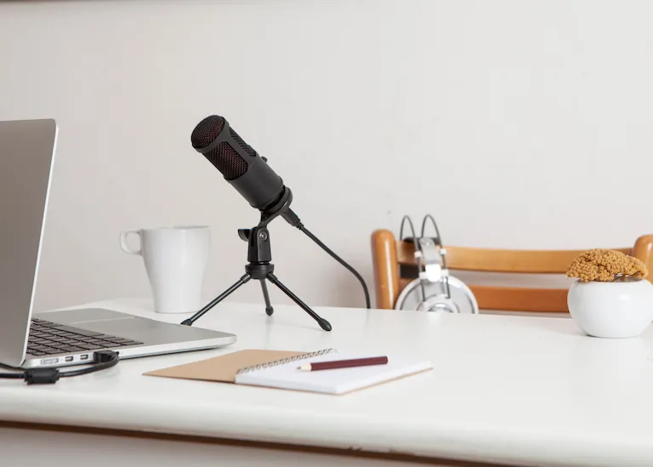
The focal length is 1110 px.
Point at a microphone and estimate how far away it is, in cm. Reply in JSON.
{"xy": [252, 181], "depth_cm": 124.1}
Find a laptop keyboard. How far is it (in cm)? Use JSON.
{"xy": [69, 339], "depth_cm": 106.9}
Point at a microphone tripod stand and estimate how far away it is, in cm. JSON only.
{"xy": [259, 272], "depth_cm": 128.5}
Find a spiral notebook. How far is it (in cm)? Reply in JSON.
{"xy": [289, 372], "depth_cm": 94.5}
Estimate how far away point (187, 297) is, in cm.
143.2
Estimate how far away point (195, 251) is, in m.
1.431
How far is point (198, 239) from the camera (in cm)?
143.1
